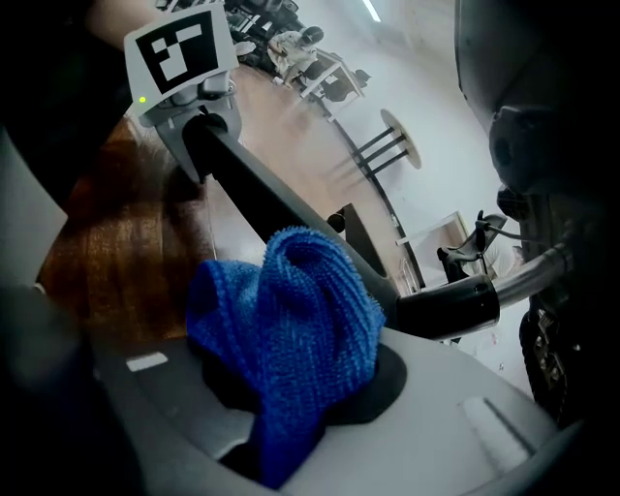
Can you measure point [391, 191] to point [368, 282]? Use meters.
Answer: 2.595
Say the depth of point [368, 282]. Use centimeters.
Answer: 12.5
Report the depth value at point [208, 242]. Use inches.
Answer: 7.2
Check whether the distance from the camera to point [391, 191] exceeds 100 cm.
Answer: Yes
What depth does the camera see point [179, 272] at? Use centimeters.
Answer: 14.0
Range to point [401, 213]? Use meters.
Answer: 2.142
